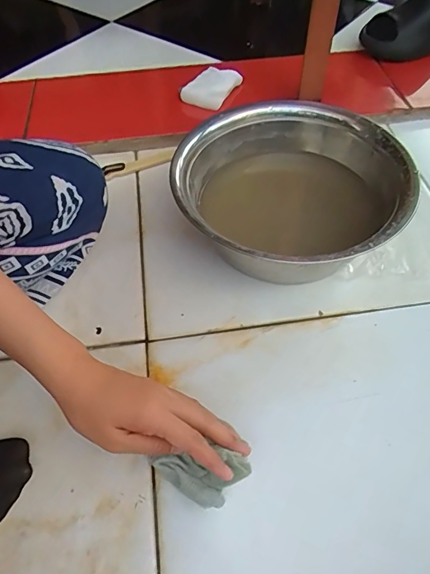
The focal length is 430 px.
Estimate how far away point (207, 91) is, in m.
0.684
